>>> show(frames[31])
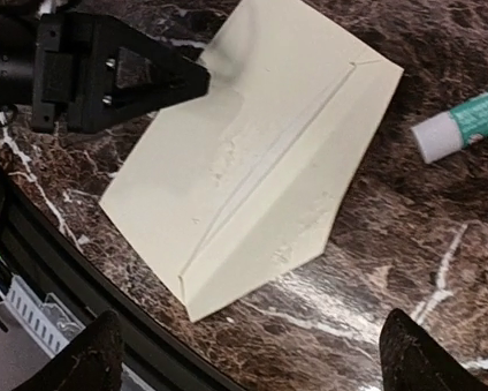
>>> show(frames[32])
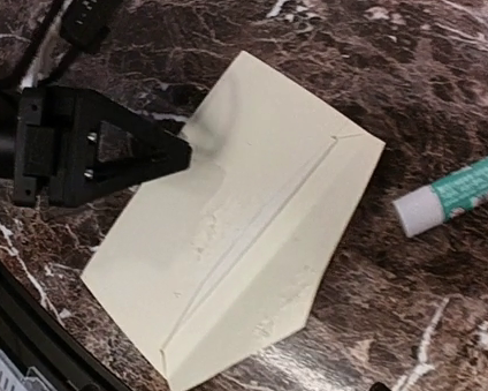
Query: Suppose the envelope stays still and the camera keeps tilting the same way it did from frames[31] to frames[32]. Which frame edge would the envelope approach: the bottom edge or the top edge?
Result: the bottom edge
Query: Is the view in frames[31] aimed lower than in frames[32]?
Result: yes
